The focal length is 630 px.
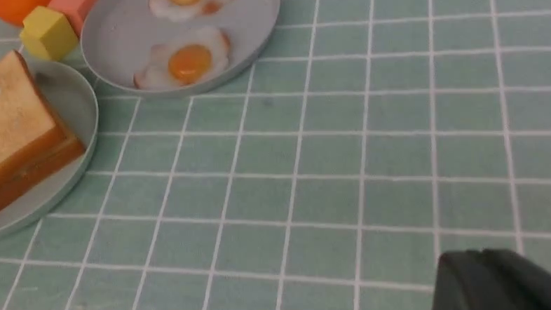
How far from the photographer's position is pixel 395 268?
1.361ft

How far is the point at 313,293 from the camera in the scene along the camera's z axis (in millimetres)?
413

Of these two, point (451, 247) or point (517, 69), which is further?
point (517, 69)

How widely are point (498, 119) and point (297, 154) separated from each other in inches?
5.72

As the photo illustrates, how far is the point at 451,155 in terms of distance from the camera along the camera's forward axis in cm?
46.0

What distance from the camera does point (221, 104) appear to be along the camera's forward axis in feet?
1.735

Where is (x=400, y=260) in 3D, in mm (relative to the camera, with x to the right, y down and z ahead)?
(80, 68, 417)

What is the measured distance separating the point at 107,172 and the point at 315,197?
6.78 inches

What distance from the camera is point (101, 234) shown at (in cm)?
46.9

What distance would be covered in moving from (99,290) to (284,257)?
13.2 cm

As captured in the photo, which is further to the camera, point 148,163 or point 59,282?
point 148,163

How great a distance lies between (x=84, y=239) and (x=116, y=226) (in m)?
0.026

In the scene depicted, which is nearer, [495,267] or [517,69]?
[495,267]

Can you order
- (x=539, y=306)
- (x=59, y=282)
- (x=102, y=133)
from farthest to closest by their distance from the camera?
1. (x=102, y=133)
2. (x=59, y=282)
3. (x=539, y=306)

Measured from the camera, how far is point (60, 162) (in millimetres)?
505

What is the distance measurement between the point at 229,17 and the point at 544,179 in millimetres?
302

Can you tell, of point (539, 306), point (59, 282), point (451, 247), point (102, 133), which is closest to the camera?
point (539, 306)

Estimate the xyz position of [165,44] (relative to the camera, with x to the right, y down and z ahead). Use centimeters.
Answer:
(-10.1, -10.1, 57.3)

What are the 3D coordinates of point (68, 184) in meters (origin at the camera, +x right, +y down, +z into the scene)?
(-0.161, 0.023, 0.483)

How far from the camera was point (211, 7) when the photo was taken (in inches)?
23.42

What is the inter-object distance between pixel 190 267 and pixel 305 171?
0.110 meters

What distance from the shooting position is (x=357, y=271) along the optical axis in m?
0.417

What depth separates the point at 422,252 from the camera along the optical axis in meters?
0.418
